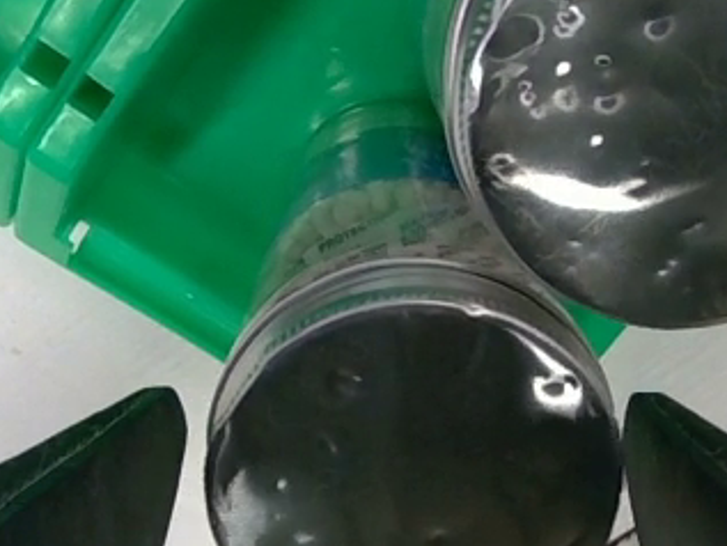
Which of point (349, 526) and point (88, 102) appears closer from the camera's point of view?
point (349, 526)

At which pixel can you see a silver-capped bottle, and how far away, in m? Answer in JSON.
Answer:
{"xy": [413, 487], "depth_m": 0.113}

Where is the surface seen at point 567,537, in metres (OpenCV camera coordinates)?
(0.027, 0.035, 0.116)

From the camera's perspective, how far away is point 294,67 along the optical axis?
24.5cm

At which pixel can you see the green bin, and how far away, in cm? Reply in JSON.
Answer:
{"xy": [170, 42], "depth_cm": 17.3}

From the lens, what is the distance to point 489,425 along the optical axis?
111 mm

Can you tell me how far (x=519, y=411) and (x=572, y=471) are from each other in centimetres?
1.1

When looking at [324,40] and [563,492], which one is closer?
[563,492]

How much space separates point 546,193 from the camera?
0.342 ft

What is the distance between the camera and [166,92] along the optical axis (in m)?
0.25

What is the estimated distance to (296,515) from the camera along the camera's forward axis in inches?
4.50

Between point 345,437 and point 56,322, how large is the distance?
0.608ft

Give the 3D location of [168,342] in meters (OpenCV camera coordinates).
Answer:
(-0.058, 0.021, 0.276)

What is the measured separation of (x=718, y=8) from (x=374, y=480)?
68 millimetres

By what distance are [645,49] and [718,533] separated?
55 mm

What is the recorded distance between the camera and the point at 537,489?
0.371ft

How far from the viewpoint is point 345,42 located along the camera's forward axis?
0.24 m

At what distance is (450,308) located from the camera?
108mm
